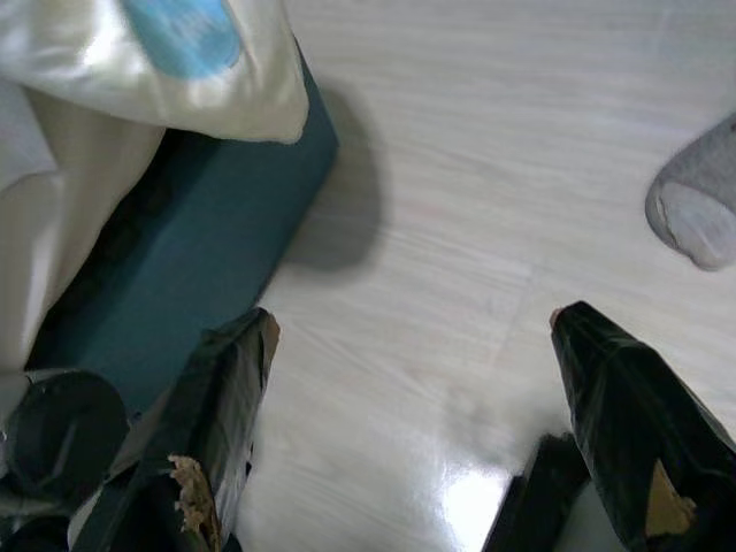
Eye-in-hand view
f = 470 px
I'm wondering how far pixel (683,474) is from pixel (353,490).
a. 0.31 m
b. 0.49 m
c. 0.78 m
b
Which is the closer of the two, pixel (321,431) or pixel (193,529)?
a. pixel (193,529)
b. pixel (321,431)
a
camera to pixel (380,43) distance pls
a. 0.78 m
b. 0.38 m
a
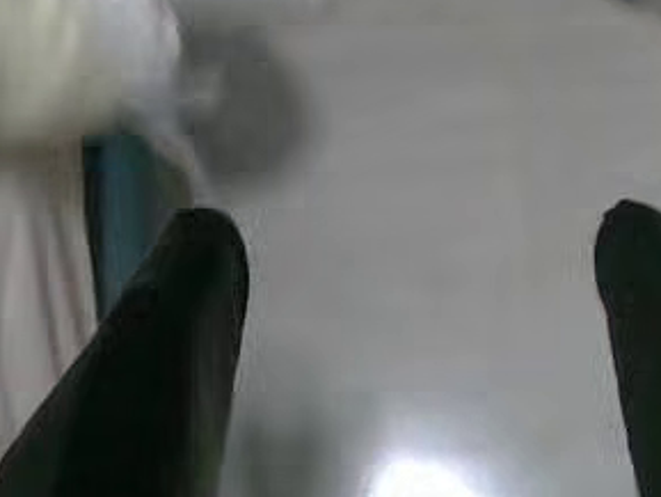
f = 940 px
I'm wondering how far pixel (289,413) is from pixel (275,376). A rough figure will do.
0.03 m
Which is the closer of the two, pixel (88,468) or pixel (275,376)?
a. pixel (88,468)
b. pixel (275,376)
a
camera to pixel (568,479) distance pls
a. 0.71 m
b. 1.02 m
a
